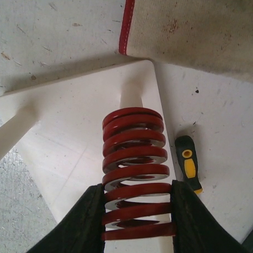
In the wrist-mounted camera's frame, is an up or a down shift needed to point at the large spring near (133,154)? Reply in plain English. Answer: Up in the wrist-cam view.
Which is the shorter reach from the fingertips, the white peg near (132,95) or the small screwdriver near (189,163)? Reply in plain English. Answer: Pretty sure it's the white peg.
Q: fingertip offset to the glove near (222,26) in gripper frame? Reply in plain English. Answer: 56 millimeters to the right, 64 millimeters up and 80 millimeters forward, relative to the hand.
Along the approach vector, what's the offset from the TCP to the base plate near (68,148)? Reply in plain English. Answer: Roughly 80 millimeters.
